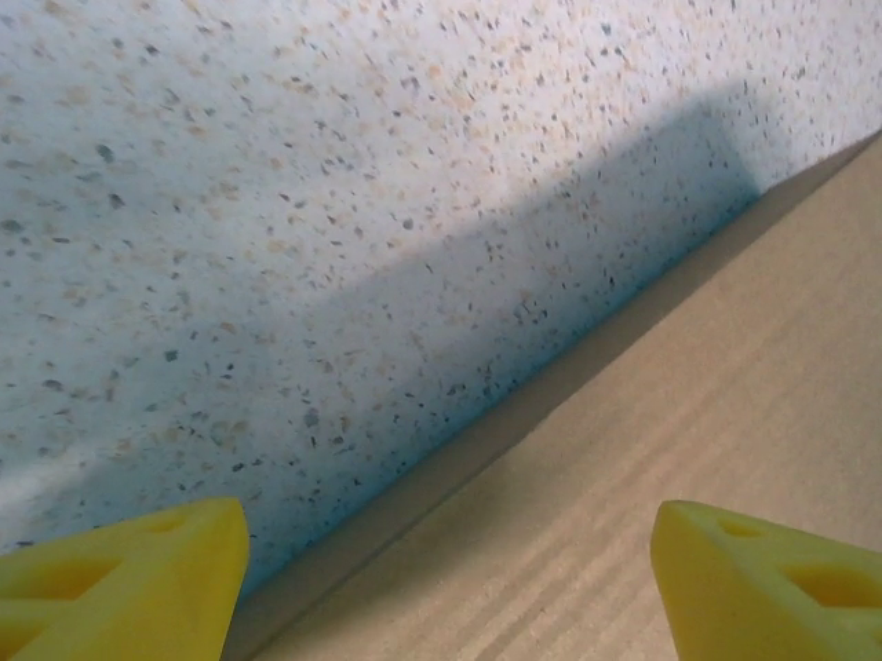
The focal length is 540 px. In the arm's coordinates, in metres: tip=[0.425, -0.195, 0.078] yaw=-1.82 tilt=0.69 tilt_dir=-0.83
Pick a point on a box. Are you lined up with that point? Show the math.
Box: pixel (726, 391)
Where the gripper would land, going straight down: (410, 503)
Offset right in the image ≈ 0.085 m
Offset up in the image ≈ 0.023 m
Image right, in the arm's axes = (cos(yaw), sin(yaw)) = (cos(-1.82), sin(-1.82)) = (-0.247, -0.969)
Image up, in the arm's axes = (-sin(yaw), cos(yaw)) = (0.969, -0.247)
Move = offset right · image right + offset up · image up = 0.085 · (-0.247, -0.969) + 0.023 · (0.969, -0.247) = (0.001, -0.088) m
Goal = tip + move = (0.425, -0.195) + (0.001, -0.088) = (0.426, -0.283) m
Length of the move = √(0.001² + (-0.088)²) = 0.088 m
Lined up (within 0.02 m)? 0.088 ≥ 0.02, so no
